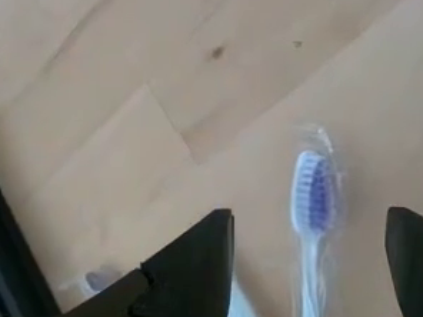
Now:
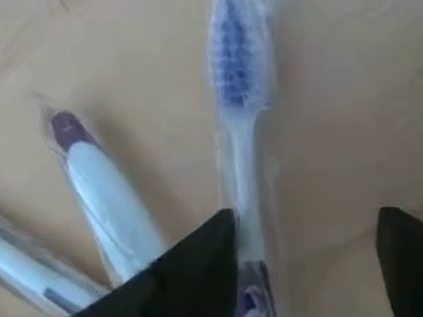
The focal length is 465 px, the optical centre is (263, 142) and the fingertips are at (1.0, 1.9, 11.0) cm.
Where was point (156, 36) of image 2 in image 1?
[257, 182]
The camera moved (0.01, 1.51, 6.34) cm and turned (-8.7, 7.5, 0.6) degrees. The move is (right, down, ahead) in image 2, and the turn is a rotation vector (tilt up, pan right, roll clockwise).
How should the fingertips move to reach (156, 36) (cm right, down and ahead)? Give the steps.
In image 1: (257, 182)
Lens distortion: small
Without the rotation = (257, 182) rotated by (8.7, -7.5, -0.6) degrees = (196, 112)
Parallax in y = 112 − 36 = 76 px
Pixels from centre = 112 − 142 = -30 px
Depth = (focal length × move down − pixels from centre × move ahead) / parallax = (465 × 1.51 − (-30) × 6.34) / 76 = (702.15 − (-190.2)) / 76 = 892.35 / 76 = 11.7 cm
Right of the camera = (x − centre x) × depth / focal length = (156 − 263) × 11.7 / 465 = -2.7 cm
Down from the camera = (y − centre y) × depth / focal length = (36 − 142) × 11.7 / 465 = -2.7 cm
Offset = (right, down, depth) − fingertips = (-2.7, -2.7, 11.7) − (1.0, 1.9, 11.0) = (-3.7, -4.6, 0.7) cm
If I closed now, would that point be between the fingertips? no
